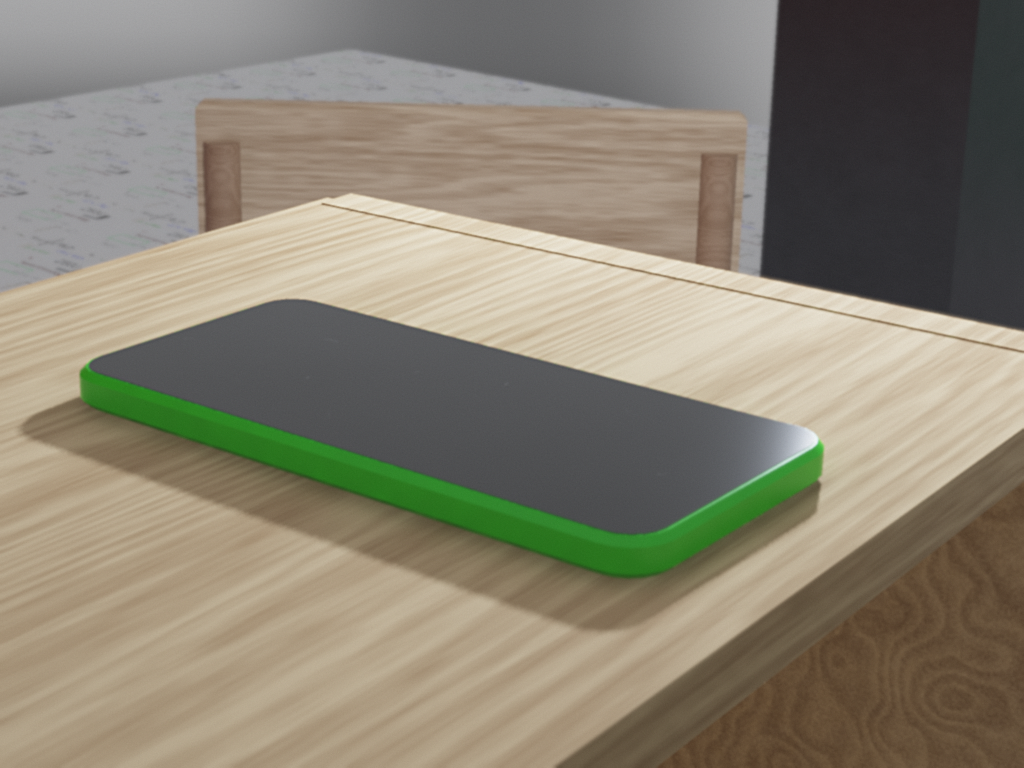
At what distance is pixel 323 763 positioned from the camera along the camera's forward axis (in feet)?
0.939

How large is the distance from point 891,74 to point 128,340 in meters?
3.088

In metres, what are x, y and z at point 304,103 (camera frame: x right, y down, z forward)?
(-0.158, -0.213, 1.531)

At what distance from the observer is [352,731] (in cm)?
29.5

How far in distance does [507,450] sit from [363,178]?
1183 mm

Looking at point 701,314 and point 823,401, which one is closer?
point 823,401

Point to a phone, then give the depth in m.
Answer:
[463, 432], 0.389 m

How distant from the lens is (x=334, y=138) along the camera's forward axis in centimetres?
153.5

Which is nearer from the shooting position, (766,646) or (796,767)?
(766,646)

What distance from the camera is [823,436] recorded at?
1.359 ft

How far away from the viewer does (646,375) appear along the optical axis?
448 mm

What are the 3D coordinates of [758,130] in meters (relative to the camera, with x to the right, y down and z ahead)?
(0.672, -0.691, 5.488)

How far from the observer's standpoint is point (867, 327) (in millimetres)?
485

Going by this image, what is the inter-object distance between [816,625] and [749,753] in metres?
0.201

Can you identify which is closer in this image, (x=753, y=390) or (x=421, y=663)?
(x=421, y=663)

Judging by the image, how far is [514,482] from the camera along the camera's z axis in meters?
0.365

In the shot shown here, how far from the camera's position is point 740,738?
1.794ft

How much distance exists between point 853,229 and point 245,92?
8.936 feet
